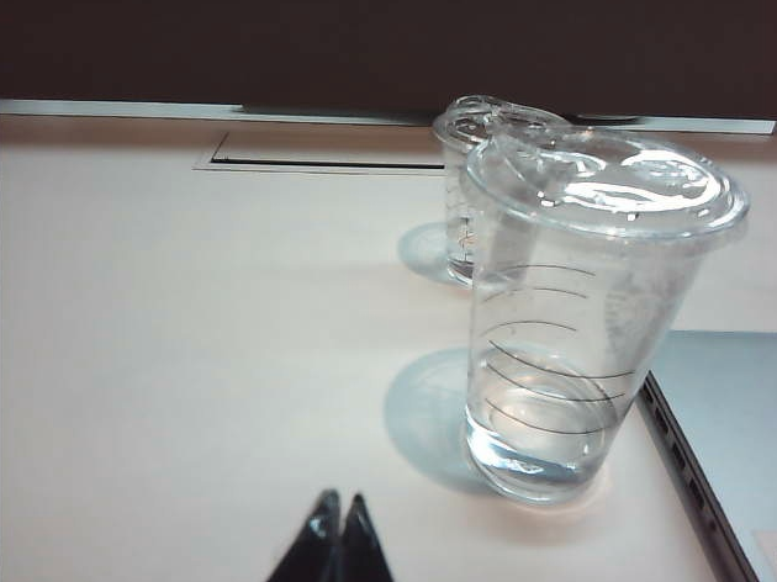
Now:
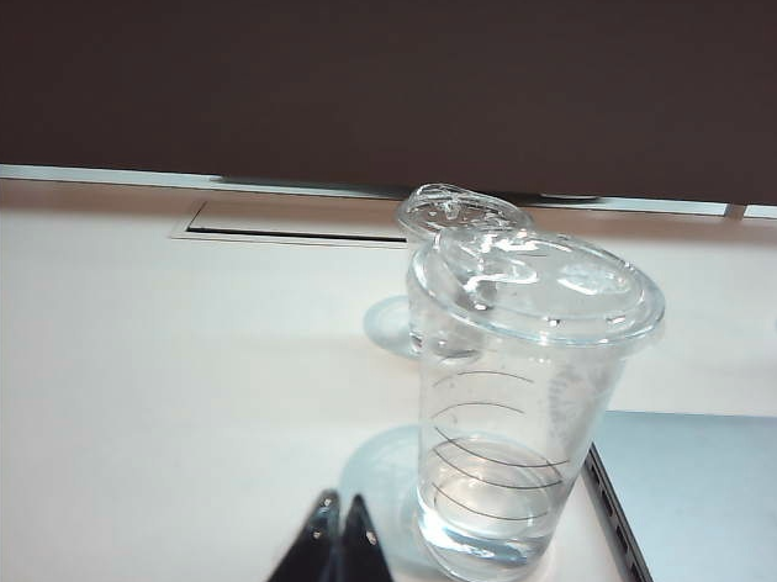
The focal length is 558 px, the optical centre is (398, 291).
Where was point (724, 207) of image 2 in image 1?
[772, 125]
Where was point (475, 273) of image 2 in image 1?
[537, 169]
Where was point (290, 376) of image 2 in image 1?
[326, 302]
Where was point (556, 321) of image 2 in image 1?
[634, 214]
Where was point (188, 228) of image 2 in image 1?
[212, 159]
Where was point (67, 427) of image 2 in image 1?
[106, 352]
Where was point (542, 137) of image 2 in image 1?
[581, 52]
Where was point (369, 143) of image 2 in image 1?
[396, 65]
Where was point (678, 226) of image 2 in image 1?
[726, 147]
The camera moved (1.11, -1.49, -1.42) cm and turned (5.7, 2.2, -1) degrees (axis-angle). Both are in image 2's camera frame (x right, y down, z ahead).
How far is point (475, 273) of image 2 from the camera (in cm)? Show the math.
Match in image 1: (537, 169)
Lens distortion: small
Corrected for the turn = (537, 169) rotated by (-5.7, -2.2, 1) degrees = (514, 229)
Disparity in y = 229 − 273 = -44 px
Pixels from centre = 229 − 291 = -62 px
Depth = (focal length × move down − pixels from centre × move ahead) / disparity = (558 × (-1.49) − (-62) × (-1.42)) / (-44) = (-831.42 − 88.04) / (-44) = -919.46 / (-44) = 20.9 cm
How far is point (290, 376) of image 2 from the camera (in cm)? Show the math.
Match in image 1: (326, 302)
Lens distortion: small
Corrected for the turn = (326, 302) rotated by (-5.7, -2.2, 1) degrees = (303, 357)
Disparity in y = 357 − 376 = -19 px
Pixels from centre = 357 − 291 = 66 px
Depth = (focal length × move down − pixels from centre × move ahead) / disparity = (558 × (-1.49) − 66 × (-1.42)) / (-19) = (-831.42 − (-93.72)) / (-19) = -737.7 / (-19) = 38.8 cm
